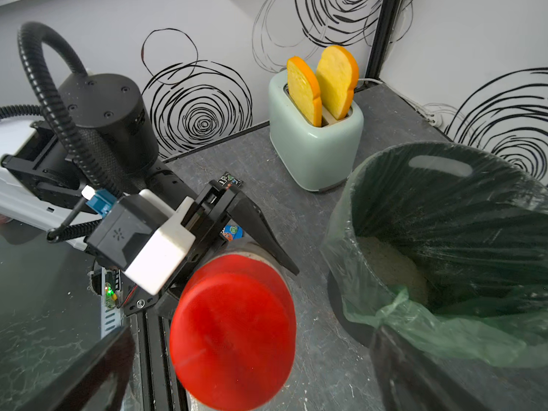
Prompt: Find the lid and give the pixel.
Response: (234, 337)

